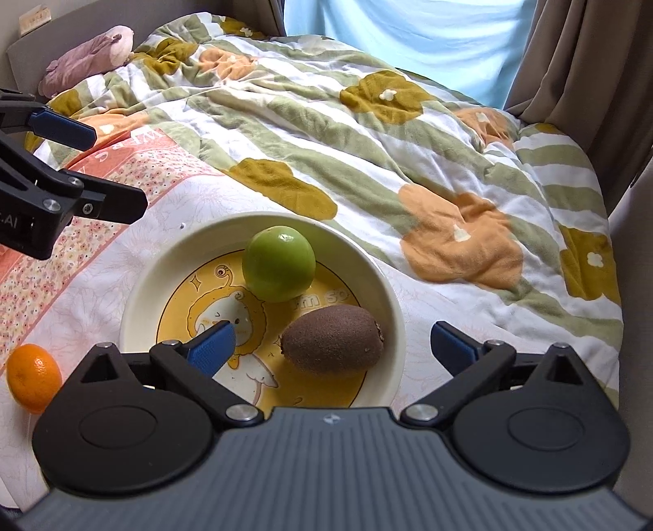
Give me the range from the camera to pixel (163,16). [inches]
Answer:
34.2in
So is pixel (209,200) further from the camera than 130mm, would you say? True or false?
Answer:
true
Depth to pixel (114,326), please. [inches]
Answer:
8.3in
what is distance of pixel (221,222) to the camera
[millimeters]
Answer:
239mm
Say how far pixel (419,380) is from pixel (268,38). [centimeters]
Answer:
153.5cm
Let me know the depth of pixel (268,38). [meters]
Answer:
1.147m
